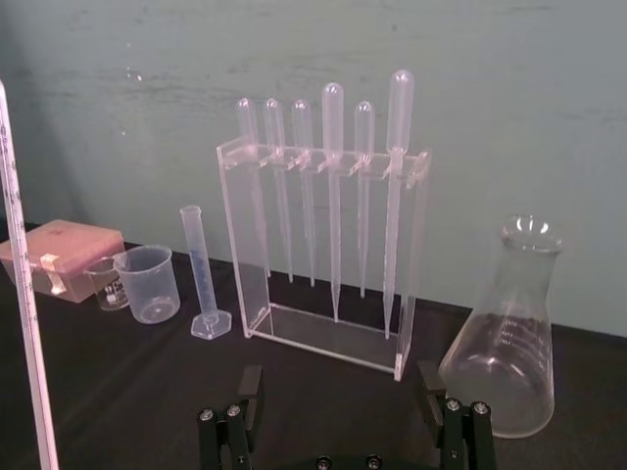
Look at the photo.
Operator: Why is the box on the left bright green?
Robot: It isn't green; it's pinkish.
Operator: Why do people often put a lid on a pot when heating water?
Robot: A lid traps heat and steam, so the water boils sooner.
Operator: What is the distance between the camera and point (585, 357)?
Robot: 13.4 inches
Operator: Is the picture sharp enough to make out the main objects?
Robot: Yes, though slightly soft.
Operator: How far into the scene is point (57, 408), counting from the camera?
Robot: 12.4 inches
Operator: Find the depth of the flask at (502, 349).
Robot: 11.3 inches
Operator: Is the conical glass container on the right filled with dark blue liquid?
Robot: No, there is no dark blue liquid in it.
